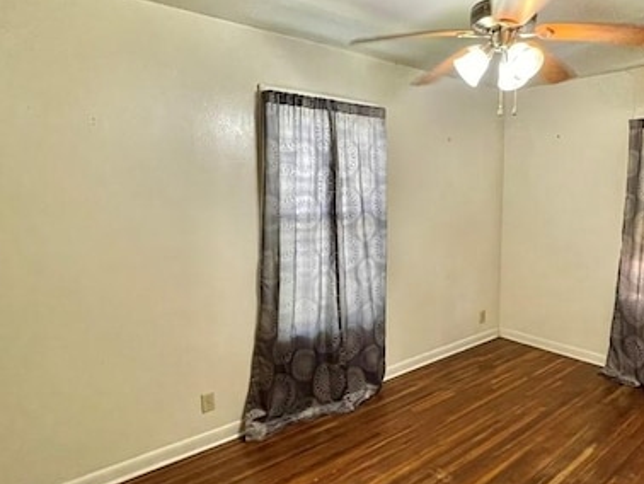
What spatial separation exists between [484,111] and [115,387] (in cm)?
340

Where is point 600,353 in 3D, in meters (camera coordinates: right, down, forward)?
(2.31, 0.93, 3.47)

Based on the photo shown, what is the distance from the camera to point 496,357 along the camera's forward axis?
3.84m

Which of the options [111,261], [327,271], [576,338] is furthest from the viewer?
[576,338]

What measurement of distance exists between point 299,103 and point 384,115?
66 centimetres

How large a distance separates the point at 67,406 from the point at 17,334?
41 centimetres

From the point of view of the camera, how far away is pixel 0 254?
228 centimetres

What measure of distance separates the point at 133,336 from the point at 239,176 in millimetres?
1009

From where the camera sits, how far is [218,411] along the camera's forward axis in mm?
2863

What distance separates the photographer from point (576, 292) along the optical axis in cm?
364

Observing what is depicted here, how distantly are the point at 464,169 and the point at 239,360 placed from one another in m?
2.37

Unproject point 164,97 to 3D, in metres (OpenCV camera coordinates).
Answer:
(-0.76, -0.72, 2.57)

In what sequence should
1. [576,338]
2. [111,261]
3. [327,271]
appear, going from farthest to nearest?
1. [576,338]
2. [327,271]
3. [111,261]

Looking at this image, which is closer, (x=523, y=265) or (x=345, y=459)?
(x=345, y=459)

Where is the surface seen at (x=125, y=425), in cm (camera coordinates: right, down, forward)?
(-97, 95, 260)

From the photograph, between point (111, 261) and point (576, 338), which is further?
point (576, 338)

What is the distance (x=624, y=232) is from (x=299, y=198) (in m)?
2.42

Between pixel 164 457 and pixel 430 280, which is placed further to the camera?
pixel 430 280

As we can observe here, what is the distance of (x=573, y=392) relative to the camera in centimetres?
308

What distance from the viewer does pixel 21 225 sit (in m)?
2.31

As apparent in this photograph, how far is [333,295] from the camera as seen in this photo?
309cm

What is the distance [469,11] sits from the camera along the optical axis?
7.58ft

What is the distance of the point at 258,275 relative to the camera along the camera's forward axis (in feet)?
9.54
